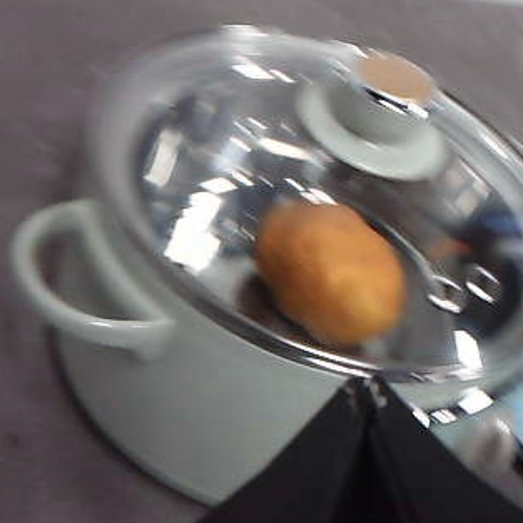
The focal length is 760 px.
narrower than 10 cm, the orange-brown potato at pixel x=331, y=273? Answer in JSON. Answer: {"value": true}
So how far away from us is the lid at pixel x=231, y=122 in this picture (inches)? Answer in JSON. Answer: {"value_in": 16.3}
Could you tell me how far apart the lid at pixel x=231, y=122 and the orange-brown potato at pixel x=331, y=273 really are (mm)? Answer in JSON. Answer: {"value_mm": 111}
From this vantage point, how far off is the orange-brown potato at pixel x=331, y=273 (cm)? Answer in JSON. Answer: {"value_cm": 36.2}
